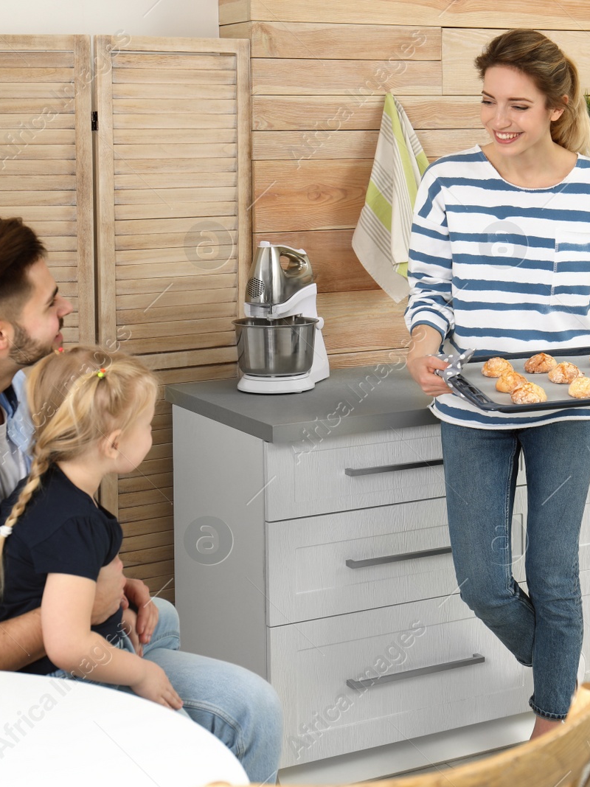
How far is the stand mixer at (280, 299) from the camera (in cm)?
240.2
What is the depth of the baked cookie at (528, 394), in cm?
194.9
